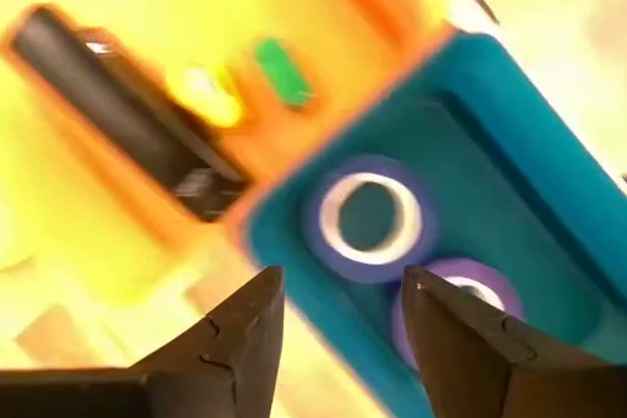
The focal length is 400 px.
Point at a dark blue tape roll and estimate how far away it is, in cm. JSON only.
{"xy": [369, 273], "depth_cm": 20.6}
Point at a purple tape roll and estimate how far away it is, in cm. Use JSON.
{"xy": [463, 271], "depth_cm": 20.0}
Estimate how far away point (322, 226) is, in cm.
20.5
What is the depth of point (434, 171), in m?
0.209
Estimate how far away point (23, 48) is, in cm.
15.9
